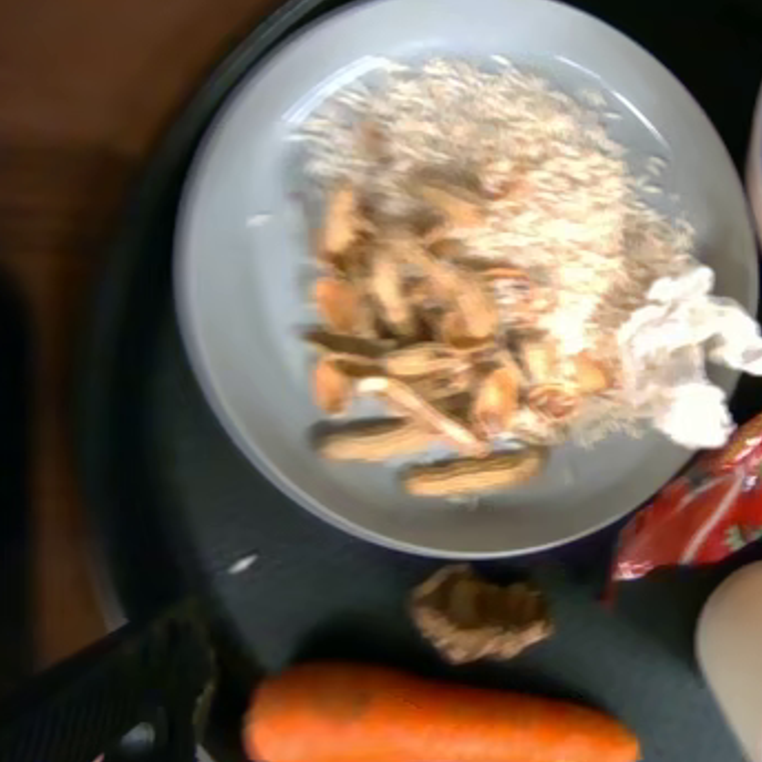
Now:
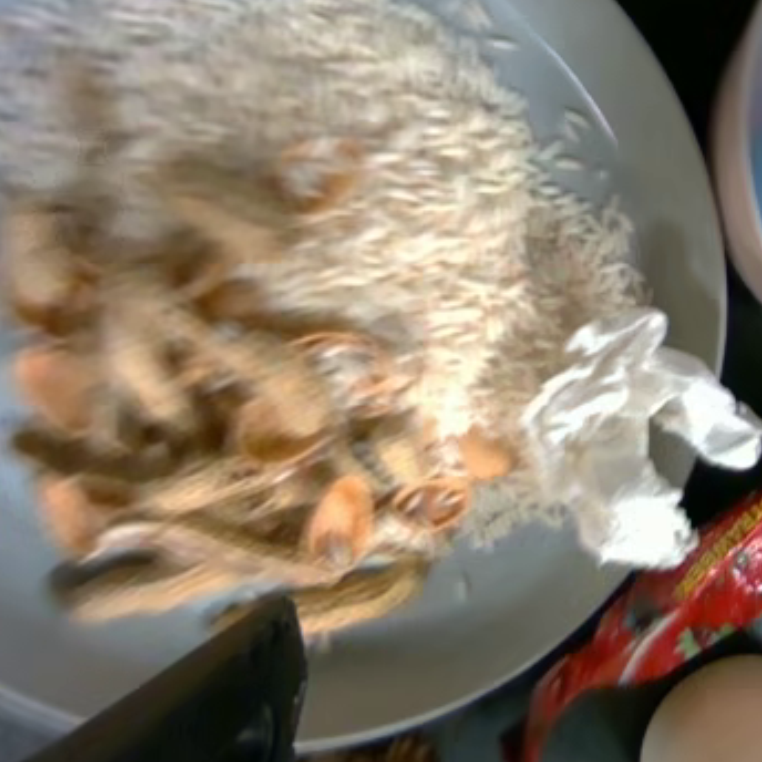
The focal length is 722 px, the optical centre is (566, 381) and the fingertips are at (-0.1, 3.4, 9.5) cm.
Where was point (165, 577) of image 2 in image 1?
[380, 433]
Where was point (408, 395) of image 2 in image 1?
[545, 319]
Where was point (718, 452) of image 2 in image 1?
[748, 363]
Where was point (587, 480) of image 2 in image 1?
[659, 381]
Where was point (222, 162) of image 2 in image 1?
[447, 173]
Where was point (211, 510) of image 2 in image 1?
[417, 384]
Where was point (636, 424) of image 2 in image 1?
[693, 346]
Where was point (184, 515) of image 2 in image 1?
[405, 377]
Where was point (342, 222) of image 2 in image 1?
[512, 209]
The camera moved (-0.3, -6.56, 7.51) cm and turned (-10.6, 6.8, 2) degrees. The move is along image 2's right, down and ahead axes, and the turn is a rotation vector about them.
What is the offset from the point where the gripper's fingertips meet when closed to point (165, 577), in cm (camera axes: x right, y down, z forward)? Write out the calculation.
Same point in image 1: (380, 433)
Lens distortion: small
Corrected for the turn = (380, 433) rotated by (10.6, -6.8, -2) degrees = (284, 307)
Disparity in y = 307 - 577 = -270 px
Pixels from centre = 307 - 381 = -74 px
Depth = (focal length * move down - pixels from centre * move ahead) / disparity = (722 * (-6.56) - (-74) * 7.51) / (-270) = (-4736.32 - (-555.74)) / (-270) = -4180.58 / (-270) = 15.5 cm
Right of the camera = (x - centre x) * depth / focal length = (165 - 566) * 15.5 / 722 = -8.6 cm
Down from the camera = (y - centre y) * depth / focal length = (577 - 381) * 15.5 / 722 = 4.2 cm
Offset = (right, down, depth) - fingertips = (-8.6, 4.2, 15.5) - (-0.1, 3.4, 9.5) = (-8.5, 0.8, 6.0) cm
Between the fingers? no
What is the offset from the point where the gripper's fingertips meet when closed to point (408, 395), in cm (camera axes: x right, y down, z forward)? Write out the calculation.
Same point in image 1: (545, 319)
Lens distortion: small
Corrected for the turn = (545, 319) rotated by (10.6, -6.8, -2) degrees = (451, 181)
Disparity in y = 181 - 395 = -214 px
Pixels from centre = 181 - 381 = -200 px
Depth = (focal length * move down - pixels from centre * move ahead) / disparity = (722 * (-6.56) - (-200) * 7.51) / (-214) = (-4736.32 - (-1502)) / (-214) = -3234.32 / (-214) = 15.1 cm
Right of the camera = (x - centre x) * depth / focal length = (408 - 566) * 15.1 / 722 = -3.3 cm
Down from the camera = (y - centre y) * depth / focal length = (395 - 381) * 15.1 / 722 = 0.3 cm
Offset = (right, down, depth) - fingertips = (-3.3, 0.3, 15.1) - (-0.1, 3.4, 9.5) = (-3.2, -3.1, 5.6) cm
Between the fingers? no
